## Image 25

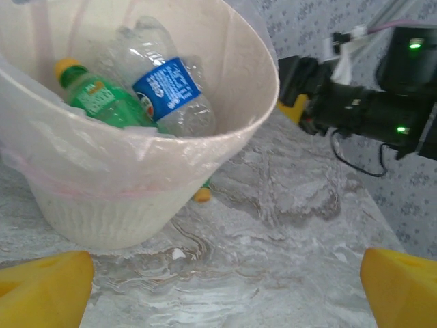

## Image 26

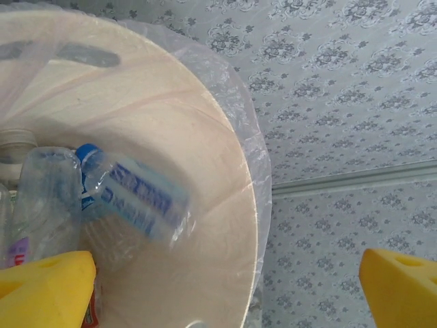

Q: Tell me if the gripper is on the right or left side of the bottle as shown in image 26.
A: Right.
